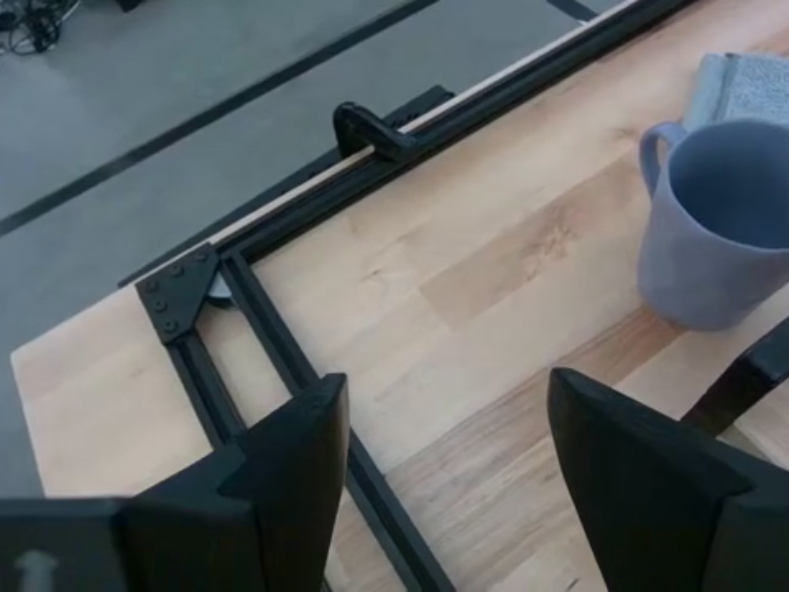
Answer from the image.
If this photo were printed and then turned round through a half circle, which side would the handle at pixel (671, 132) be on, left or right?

left

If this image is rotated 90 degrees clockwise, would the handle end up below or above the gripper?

below

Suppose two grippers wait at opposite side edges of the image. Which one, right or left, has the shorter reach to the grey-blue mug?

right

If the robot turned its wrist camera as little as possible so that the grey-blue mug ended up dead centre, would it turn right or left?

right

